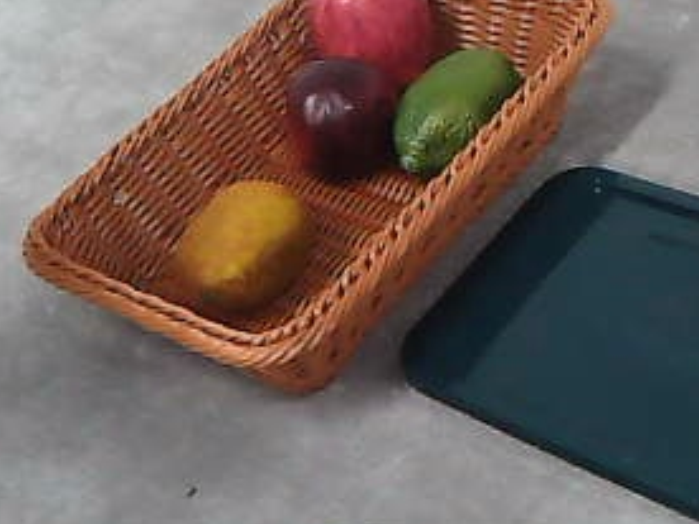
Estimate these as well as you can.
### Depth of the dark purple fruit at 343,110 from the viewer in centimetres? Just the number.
59.1

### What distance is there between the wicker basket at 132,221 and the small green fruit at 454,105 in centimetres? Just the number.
17.8

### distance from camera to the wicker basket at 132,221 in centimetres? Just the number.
61.0

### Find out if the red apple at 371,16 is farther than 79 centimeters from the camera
No

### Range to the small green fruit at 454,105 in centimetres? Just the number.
57.6

